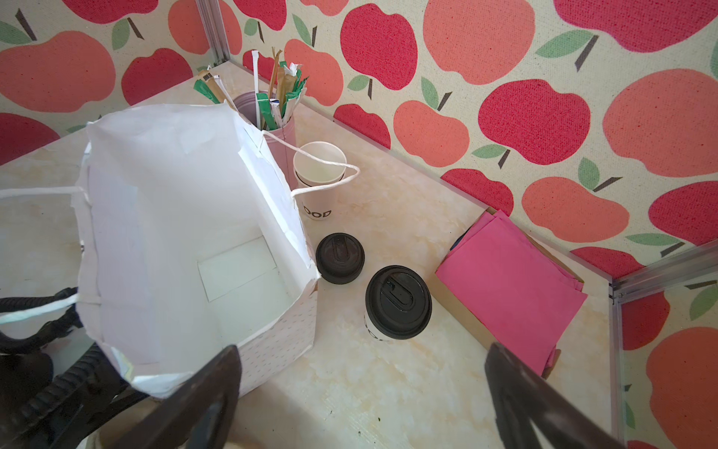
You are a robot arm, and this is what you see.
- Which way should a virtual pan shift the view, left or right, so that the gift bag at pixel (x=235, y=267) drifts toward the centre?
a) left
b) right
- a
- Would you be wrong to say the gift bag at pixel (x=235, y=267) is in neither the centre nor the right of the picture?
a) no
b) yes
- a
